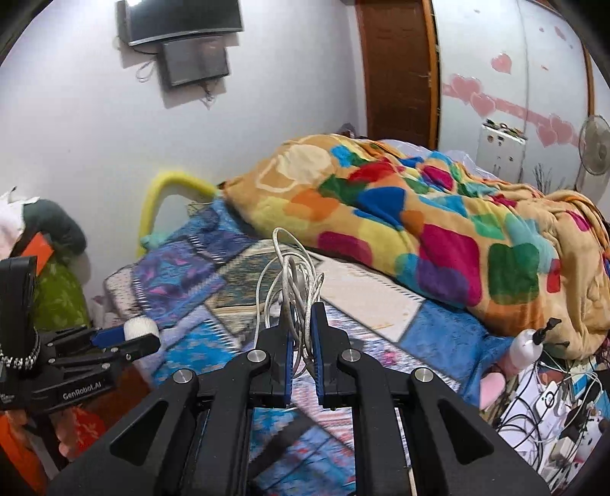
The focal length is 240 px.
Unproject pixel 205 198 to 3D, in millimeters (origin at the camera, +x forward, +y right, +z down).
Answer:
(1350, -569, -331)

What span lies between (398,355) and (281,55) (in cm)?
196.5

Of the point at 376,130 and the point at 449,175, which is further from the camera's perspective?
the point at 376,130

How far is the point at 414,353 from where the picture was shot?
1.041 feet

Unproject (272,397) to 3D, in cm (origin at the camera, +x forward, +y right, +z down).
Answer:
(6.5, -0.8, 4.7)

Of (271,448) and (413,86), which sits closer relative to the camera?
(271,448)

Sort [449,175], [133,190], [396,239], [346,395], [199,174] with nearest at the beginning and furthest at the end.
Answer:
[346,395] < [396,239] < [449,175] < [133,190] < [199,174]

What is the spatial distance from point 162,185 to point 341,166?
926 mm

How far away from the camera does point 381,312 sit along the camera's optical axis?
0.39 meters

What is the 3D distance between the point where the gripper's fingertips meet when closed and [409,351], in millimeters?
289

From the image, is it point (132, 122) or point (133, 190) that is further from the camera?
point (133, 190)

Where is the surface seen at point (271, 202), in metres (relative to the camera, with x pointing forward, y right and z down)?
(0.657, -0.075, -0.144)

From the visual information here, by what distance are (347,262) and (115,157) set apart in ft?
3.81

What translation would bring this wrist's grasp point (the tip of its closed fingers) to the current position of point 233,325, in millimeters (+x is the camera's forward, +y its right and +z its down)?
(284, -121, 99)

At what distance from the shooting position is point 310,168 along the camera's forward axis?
71.2cm

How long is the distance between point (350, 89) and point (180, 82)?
2056 mm

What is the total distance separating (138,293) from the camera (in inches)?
17.61

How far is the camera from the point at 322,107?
193.7 centimetres

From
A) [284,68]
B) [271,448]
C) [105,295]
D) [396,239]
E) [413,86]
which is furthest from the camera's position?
[413,86]

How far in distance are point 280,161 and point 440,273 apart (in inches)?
23.94

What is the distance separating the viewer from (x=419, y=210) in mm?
472

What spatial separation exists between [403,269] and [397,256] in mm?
30

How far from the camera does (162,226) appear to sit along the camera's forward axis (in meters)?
1.18

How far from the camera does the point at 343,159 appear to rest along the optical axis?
0.77 m

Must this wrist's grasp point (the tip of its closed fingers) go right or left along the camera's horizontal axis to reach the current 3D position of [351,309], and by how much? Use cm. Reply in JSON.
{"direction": "right", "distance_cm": 9.5}

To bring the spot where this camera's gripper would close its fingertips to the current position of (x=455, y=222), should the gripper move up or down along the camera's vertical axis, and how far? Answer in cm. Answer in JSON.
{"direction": "up", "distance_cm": 10.1}

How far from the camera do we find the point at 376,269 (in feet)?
1.64
